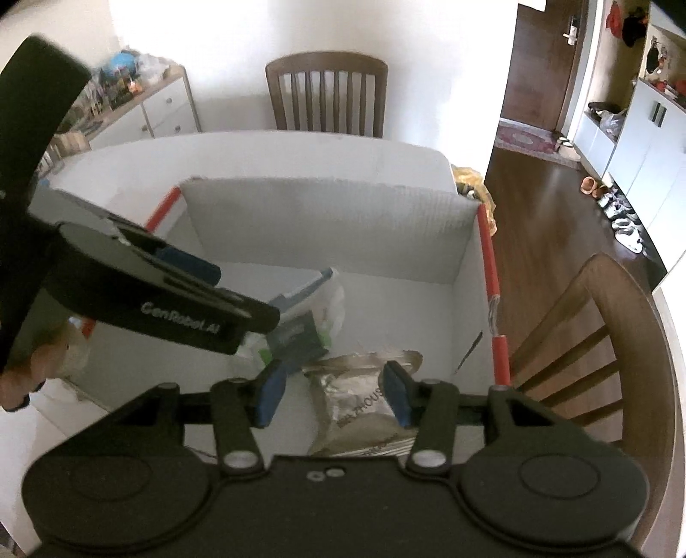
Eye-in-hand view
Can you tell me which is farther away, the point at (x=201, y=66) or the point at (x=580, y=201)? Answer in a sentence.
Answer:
Seen from the camera, of the point at (x=201, y=66) and the point at (x=580, y=201) the further one is the point at (x=580, y=201).
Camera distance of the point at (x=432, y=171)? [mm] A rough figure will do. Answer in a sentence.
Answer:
The camera is separated from the point at (x=432, y=171) by 446 mm.
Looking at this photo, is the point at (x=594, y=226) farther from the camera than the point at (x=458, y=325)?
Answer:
yep
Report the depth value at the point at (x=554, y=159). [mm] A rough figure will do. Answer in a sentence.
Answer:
The range from the camera to the point at (x=554, y=159) is 1927 mm.
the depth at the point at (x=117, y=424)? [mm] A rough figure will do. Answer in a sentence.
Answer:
The distance from the camera to the point at (x=117, y=424) is 60 mm.
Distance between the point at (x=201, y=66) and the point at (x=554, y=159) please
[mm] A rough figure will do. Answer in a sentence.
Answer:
Measured in 3D, the distance from the point at (x=201, y=66) to the point at (x=554, y=159) is 2476 mm.
